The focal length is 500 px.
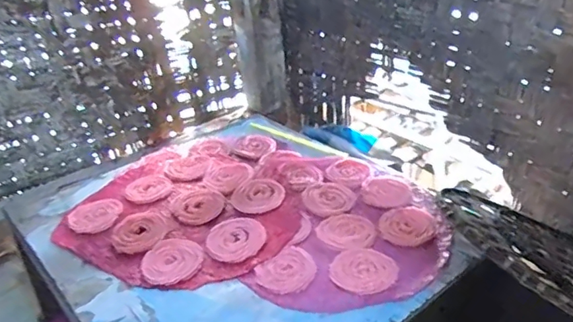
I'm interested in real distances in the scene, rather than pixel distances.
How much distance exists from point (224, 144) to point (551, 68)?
1.952 ft

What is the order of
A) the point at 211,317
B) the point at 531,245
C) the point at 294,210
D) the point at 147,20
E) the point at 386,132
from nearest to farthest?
the point at 211,317 → the point at 531,245 → the point at 294,210 → the point at 147,20 → the point at 386,132

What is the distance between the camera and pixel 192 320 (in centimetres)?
60.7

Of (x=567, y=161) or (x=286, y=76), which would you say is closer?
(x=567, y=161)

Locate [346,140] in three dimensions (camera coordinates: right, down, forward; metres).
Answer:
(0.156, -0.052, 1.287)

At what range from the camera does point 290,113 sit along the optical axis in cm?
138.0

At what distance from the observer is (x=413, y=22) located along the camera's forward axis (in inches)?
39.01

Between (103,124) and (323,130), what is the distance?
55.5cm

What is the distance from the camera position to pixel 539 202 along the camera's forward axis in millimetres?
895

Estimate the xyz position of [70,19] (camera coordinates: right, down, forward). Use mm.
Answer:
(-475, -311, 1097)

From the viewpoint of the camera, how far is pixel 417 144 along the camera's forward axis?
1240 millimetres

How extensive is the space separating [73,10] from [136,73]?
202 millimetres

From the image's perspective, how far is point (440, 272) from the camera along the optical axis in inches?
25.44

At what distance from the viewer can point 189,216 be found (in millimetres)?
783

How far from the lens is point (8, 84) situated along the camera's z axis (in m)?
1.11

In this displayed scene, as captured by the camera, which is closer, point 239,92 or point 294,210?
point 294,210

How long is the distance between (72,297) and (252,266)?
237 mm

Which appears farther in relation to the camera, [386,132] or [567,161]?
[386,132]

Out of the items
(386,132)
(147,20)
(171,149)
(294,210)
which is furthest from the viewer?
(386,132)

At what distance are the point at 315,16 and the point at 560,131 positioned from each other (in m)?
0.62

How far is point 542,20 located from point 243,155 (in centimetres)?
55.4

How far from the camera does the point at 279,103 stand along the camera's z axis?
4.514 ft

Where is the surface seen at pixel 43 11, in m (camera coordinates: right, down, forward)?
(-0.539, -0.332, 1.108)
